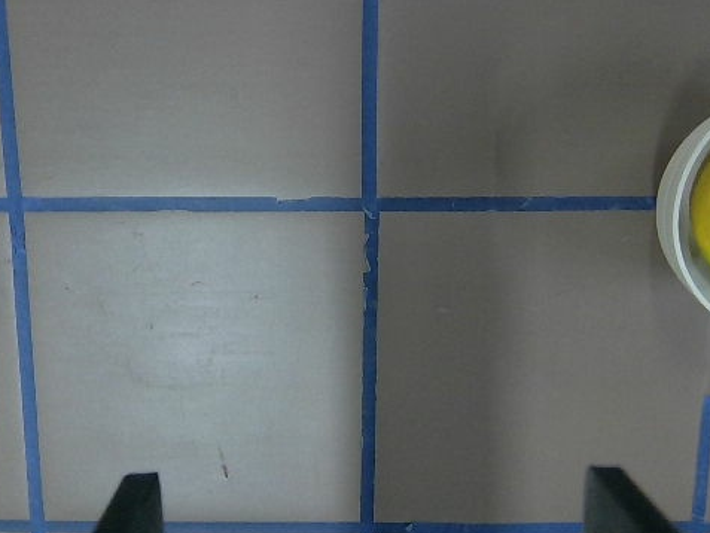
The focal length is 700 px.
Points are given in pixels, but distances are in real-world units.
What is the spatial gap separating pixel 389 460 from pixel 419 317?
110 millimetres

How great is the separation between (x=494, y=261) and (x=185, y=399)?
238mm

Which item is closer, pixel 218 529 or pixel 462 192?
pixel 462 192

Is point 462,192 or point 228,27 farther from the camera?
point 462,192

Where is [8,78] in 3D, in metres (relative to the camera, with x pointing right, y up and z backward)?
(-0.225, 0.122, -0.437)

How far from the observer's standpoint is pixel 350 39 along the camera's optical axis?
0.440m

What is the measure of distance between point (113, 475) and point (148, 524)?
41.7 centimetres

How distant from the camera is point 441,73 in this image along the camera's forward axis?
1.468 feet

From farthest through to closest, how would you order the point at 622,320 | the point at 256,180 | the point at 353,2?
the point at 622,320, the point at 256,180, the point at 353,2

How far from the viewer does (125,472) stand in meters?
0.507

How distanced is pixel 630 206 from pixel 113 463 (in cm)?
40.6

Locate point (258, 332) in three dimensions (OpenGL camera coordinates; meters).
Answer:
(-0.068, -0.046, -0.487)

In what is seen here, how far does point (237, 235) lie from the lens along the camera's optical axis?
470 millimetres

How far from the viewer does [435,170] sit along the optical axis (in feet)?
1.523

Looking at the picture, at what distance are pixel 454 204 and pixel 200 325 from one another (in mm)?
194

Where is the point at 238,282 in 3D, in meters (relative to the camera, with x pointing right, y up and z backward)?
(-0.080, -0.011, -0.478)

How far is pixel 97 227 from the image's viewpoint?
464 millimetres

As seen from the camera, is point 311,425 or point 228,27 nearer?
point 228,27

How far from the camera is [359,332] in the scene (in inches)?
19.29

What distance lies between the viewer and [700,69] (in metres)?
0.455

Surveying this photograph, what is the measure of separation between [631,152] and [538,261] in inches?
3.71

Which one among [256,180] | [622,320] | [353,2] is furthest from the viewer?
[622,320]

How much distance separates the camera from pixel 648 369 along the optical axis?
0.507 metres
